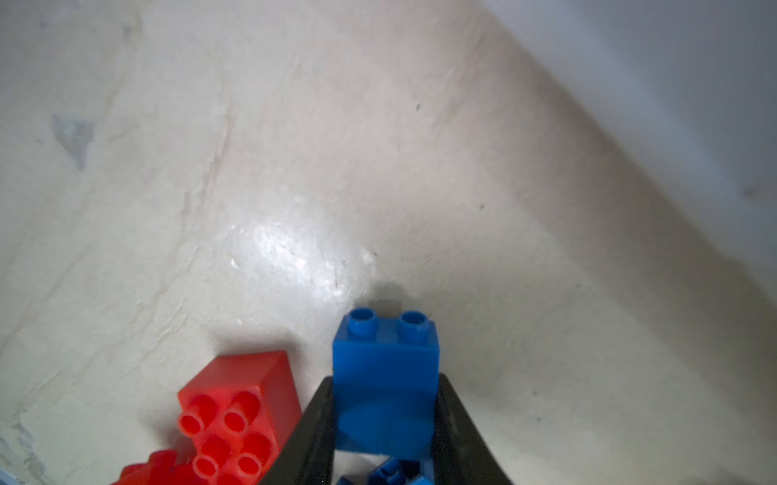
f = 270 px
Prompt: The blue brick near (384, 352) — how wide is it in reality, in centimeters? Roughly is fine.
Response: 3 cm

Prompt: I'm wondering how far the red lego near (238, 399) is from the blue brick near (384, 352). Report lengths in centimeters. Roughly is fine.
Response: 5 cm

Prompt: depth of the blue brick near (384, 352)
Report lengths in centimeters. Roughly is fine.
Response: 8 cm

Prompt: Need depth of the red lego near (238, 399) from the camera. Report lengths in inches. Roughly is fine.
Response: 4 in

